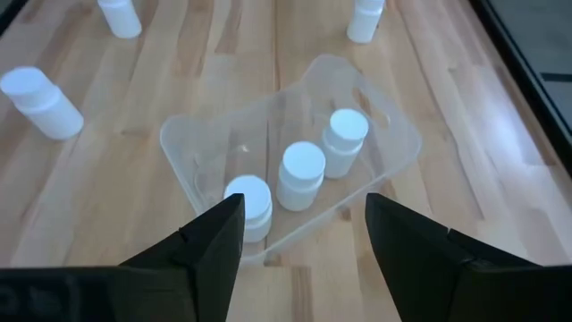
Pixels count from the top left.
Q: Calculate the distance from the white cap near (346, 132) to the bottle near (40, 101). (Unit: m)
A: 0.293
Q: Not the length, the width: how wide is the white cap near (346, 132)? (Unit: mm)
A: 34
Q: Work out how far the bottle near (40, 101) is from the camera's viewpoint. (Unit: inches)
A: 11.0
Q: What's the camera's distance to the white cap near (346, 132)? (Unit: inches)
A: 10.5
